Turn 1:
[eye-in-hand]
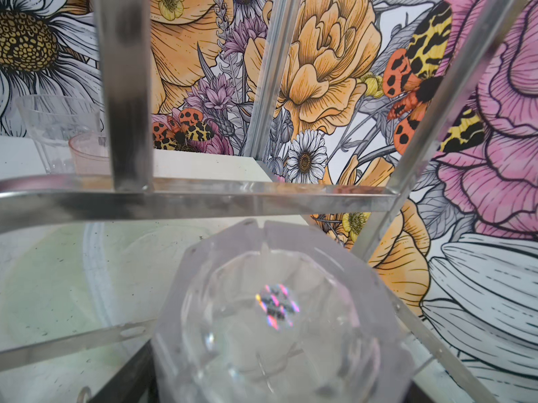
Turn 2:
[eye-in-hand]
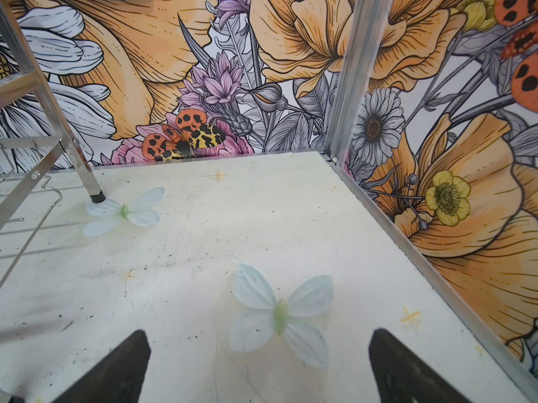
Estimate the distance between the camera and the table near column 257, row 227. ~293 millimetres
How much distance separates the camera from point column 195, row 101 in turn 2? ~394 millimetres
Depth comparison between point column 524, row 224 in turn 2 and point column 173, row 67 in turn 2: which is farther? point column 173, row 67 in turn 2
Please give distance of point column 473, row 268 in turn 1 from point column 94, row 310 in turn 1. ~358 millimetres
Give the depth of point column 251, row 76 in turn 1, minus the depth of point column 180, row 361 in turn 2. 372 millimetres
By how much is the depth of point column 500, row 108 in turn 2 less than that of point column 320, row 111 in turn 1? 189 millimetres
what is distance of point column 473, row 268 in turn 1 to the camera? ~232 millimetres
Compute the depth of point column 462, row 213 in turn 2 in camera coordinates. ~283 millimetres
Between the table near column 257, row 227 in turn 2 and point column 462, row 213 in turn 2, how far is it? ~250 millimetres
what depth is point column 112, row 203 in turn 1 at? ~78 millimetres
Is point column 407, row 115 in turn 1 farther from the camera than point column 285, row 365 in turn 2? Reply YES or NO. YES
